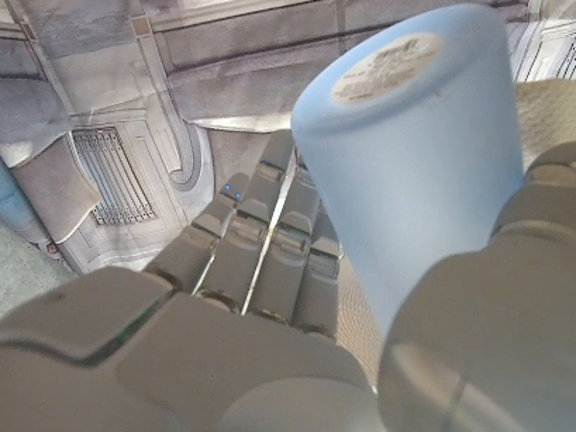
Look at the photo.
(1) the depth at pixel (245, 48)? Roughly is fine.
Solution: 52 centimetres.
(2) So how far away from us is pixel (78, 59) in this picture? Roughly is fine.
Solution: 52 centimetres.
(3) Which is at a greater distance from the camera, pixel (155, 69) or pixel (171, 176)?
Solution: Pixel (171, 176).
(4) the depth at pixel (35, 16)? Roughly is fine.
Solution: 49 centimetres.
(5) How far into the scene is pixel (304, 52), counting from the camera? Roughly is fine.
Solution: 53 centimetres.
(6) Estimate how far from the lens pixel (0, 196) is. Roughly is fine.
Solution: 57 centimetres.
